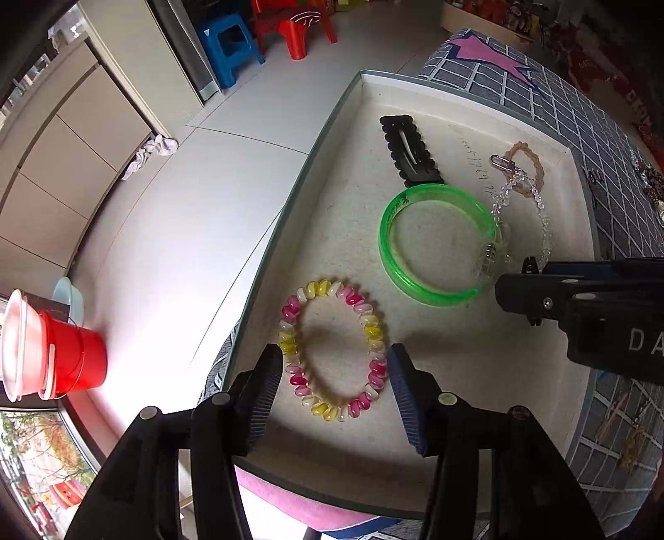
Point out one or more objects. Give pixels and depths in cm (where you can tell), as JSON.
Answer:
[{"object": "black hair clip", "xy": [409, 152], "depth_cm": 16.5}, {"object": "clear bead chain", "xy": [544, 224]}, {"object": "blue stool", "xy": [226, 46]}, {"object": "red bucket", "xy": [75, 362]}, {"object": "green bangle", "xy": [388, 258]}, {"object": "shallow white tray", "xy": [299, 183], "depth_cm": 13.5}]

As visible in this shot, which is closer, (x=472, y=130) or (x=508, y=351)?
(x=508, y=351)

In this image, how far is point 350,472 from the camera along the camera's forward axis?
117 mm

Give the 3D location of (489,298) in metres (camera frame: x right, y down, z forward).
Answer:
(0.096, 0.009, 0.138)

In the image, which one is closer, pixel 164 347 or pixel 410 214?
pixel 410 214

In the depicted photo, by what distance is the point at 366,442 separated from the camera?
124 mm

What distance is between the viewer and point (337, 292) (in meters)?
0.146

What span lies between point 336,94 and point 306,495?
4.326ft

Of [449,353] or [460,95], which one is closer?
[449,353]

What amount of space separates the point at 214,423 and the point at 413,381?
2.74 inches

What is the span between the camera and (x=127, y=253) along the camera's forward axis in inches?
32.93

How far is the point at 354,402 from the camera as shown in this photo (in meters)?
0.127

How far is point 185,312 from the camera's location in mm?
757

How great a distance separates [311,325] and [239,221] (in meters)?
0.784

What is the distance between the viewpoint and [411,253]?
0.149 meters

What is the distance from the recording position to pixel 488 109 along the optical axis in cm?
15.2

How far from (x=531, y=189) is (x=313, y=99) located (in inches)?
45.28

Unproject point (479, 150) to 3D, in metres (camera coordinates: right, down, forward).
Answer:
(0.120, -0.110, 0.167)
